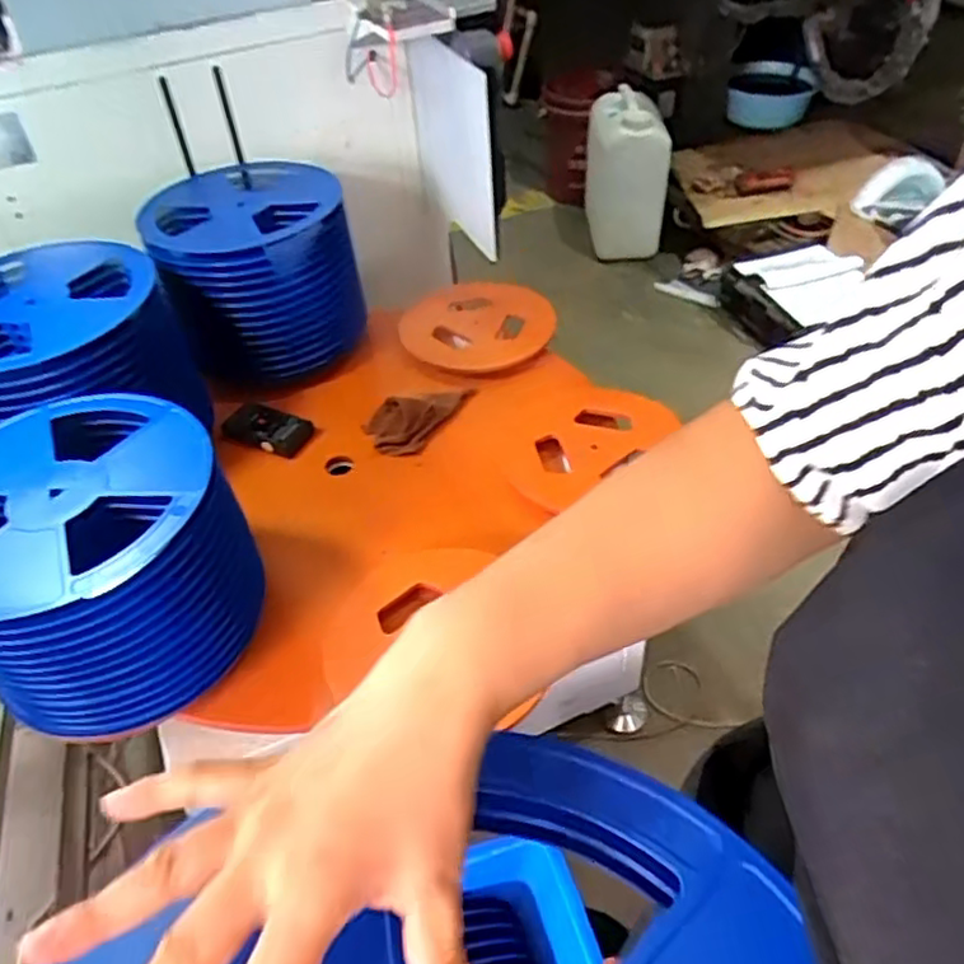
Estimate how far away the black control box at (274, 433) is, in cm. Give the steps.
Endpoints: (228, 415), (308, 443)
Physical span ≈ 13.4 cm
Apparent span = √((308 - 228)² + (443 - 415)²) = 85 px
Focal length ≈ 790 px
Distance = focal length · physical span / apparent span = 790 · 13.4 / 85 = 124.5 cm
